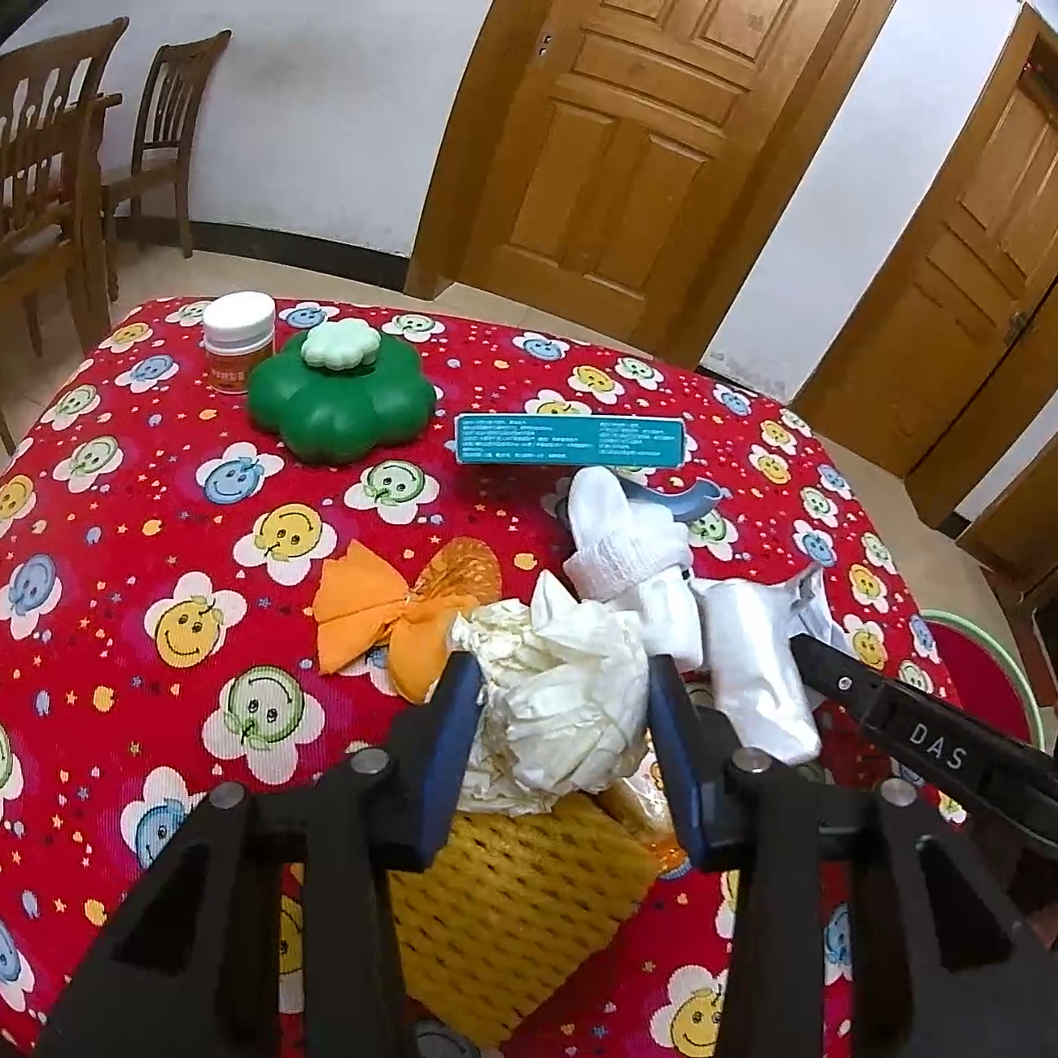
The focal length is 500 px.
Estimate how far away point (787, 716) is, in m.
0.15
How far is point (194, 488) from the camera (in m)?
0.17
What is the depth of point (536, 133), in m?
1.19
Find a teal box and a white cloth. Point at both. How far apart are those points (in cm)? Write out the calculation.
Teal box: pixel (485, 439), depth ≈ 18.7 cm
White cloth: pixel (562, 725), depth ≈ 10.5 cm
Offset across the image ≈ 8.5 cm
Depth offset = 18.7 - 10.5 = 8.2 cm
Total distance = √(offset across the image² + depth offset²) = √(8.5² + 8.2²) = 11.8 cm
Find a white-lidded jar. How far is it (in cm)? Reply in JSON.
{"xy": [237, 321], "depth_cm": 18.6}
